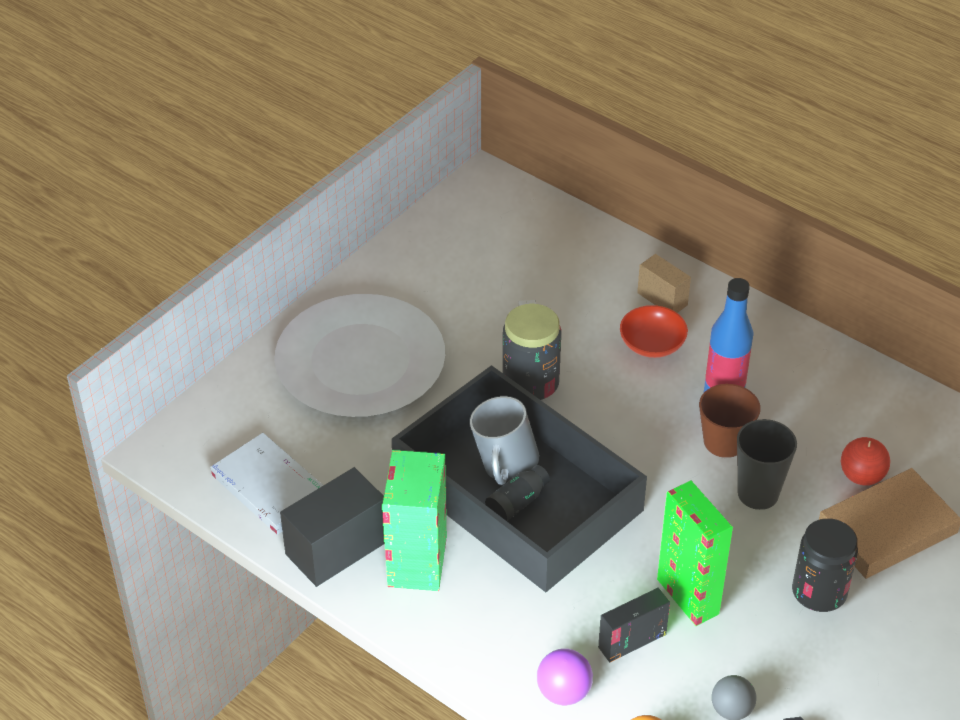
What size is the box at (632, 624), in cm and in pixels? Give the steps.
Physical size ≈ 10.1 cm
Endpoints: (599, 641), (669, 607)
Apparent size = √((669 - 599)² + (641 - 607)²) = 78 px
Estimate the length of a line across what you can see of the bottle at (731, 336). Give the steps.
Physical size ≈ 5.8 cm
Endpoints: (711, 334), (752, 339)
Apparent size = √((752 - 711)² + (339 - 334)²) = 41 px
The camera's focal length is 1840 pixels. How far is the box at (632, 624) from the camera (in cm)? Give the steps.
Distance = focal length · physical size / apparent size = 1840 · 10.1 / 78 = 238.3 cm
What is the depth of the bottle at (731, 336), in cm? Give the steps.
Distance = focal length · physical size / apparent size = 1840 · 5.8 / 41 = 260.3 cm
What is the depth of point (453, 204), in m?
3.035
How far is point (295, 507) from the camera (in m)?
2.471
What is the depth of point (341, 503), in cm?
247.5
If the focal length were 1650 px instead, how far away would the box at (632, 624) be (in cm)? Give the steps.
Distance = focal length · physical size / apparent size = 1650 · 10.1 / 78 = 213.7 cm
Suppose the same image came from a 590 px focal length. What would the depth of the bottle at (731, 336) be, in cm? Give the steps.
Distance = focal length · physical size / apparent size = 590 · 5.8 / 41 = 83.5 cm
